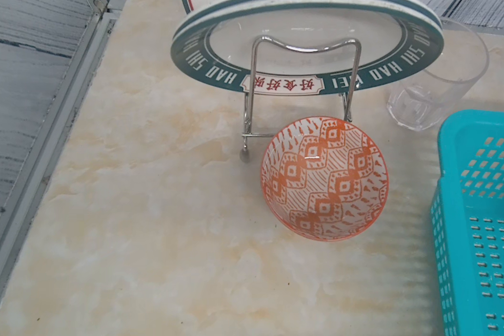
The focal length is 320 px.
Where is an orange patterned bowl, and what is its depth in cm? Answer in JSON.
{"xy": [322, 167], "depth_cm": 33.3}
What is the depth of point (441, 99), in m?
0.325
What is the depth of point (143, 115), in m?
0.360
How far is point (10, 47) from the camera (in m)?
0.342
